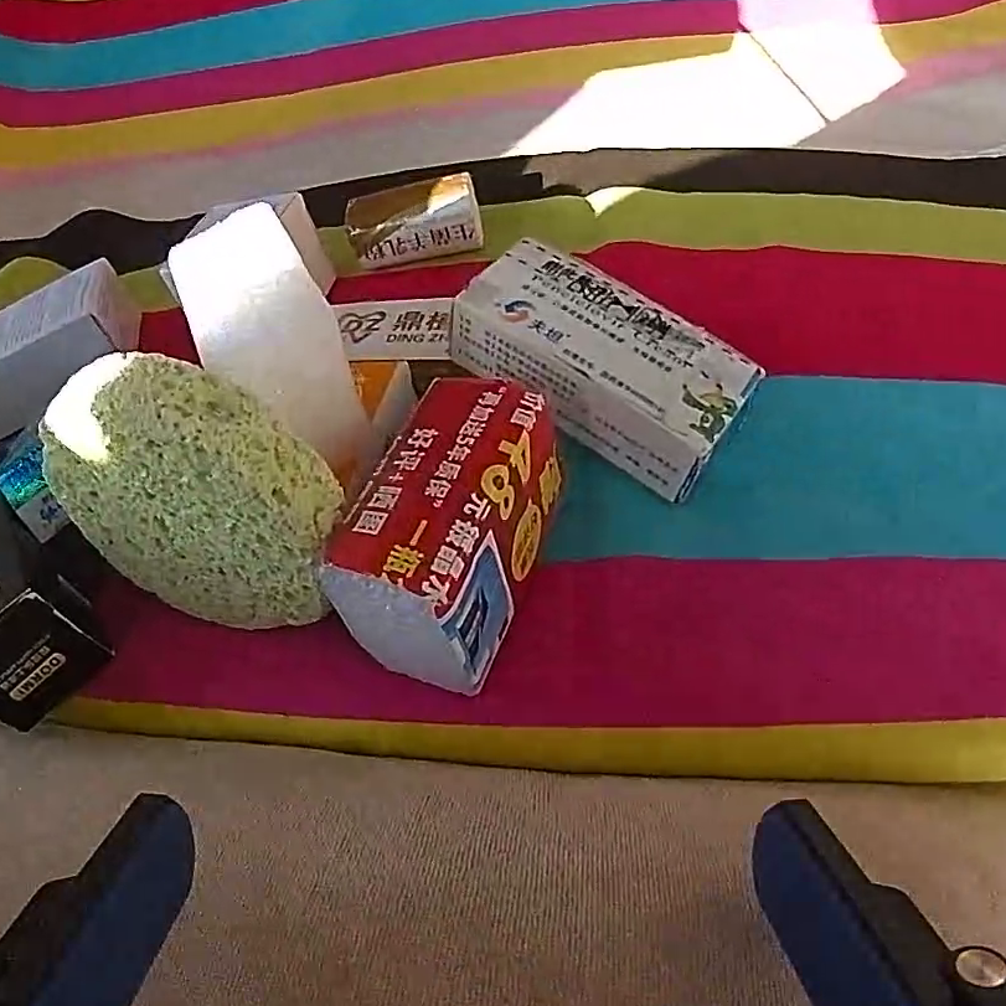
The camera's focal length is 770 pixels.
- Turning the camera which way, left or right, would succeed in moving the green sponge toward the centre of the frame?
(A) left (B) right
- A
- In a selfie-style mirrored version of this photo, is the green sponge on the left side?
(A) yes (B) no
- B
